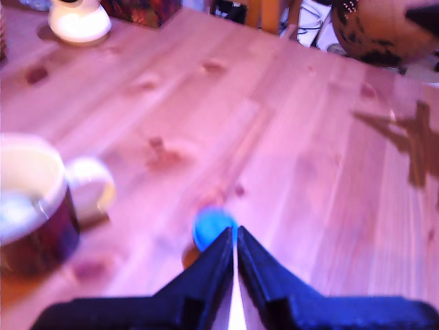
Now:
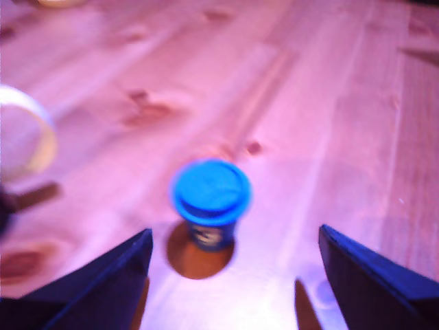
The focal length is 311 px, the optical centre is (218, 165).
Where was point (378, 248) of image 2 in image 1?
[313, 266]
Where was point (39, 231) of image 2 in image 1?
[99, 247]
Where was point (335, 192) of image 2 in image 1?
[291, 227]
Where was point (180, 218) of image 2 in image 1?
[191, 242]
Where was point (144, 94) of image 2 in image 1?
[161, 142]
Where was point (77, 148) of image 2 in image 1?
[116, 185]
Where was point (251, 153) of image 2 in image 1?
[238, 196]
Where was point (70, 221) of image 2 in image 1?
[119, 241]
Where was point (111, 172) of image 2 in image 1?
[142, 206]
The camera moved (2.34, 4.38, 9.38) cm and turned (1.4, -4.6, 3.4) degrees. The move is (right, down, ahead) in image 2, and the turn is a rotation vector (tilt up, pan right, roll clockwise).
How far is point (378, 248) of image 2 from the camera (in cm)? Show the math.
In image 1: (313, 266)
Lens distortion: small
Corrected for the turn = (313, 266) rotated by (-1.4, 4.6, -3.4) degrees = (348, 271)
Disparity in x = 348 - 378 = -30 px
Pixels from centre = 348 - 218 = 130 px
Depth = (focal length · move right - pixels from centre · move ahead) / disparity = (311 · 2.34 - 130 · 9.38) / (-30) = (727.74 - 1219.4) / (-30) = -491.66 / (-30) = 16.4 cm
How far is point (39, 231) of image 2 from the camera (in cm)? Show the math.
In image 1: (99, 247)
Lens distortion: small
Corrected for the turn = (99, 247) rotated by (-1.4, 4.6, -3.4) degrees = (131, 259)
Disparity in x = 131 - 39 = 92 px
Pixels from centre = 131 - 218 = -87 px
Depth = (focal length · move right - pixels from centre · move ahead) / disparity = (311 · 2.34 - (-87) · 9.38) / 92 = (727.74 - (-816.06)) / 92 = 1543.8 / 92 = 16.8 cm
